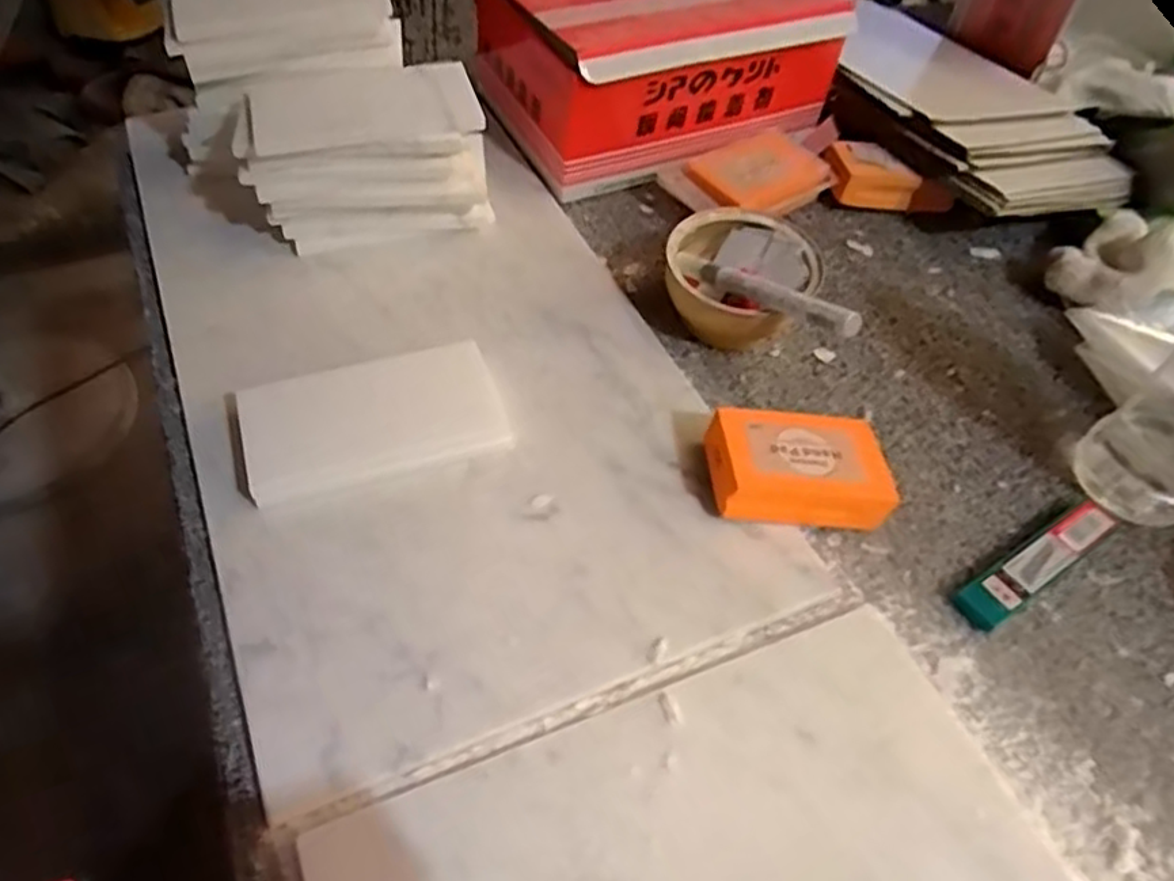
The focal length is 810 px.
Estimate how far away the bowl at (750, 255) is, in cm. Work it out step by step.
Opposite edges: (663, 274), (823, 274)
Actual size: about 10.9 cm
Size in pixels = 823 - 663 = 160 px
Depth = focal length * actual size / size in pixels = 810 * 10.9 / 160 = 55.2 cm
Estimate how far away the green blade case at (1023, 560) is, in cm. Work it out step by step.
Opposite edges: (964, 618), (1102, 510)
Actual size: about 9.7 cm
Size in pixels = sqrt((1102 - 964)^2 + (618 - 510)^2) = 175 px
Depth = focal length * actual size / size in pixels = 810 * 9.7 / 175 = 44.9 cm
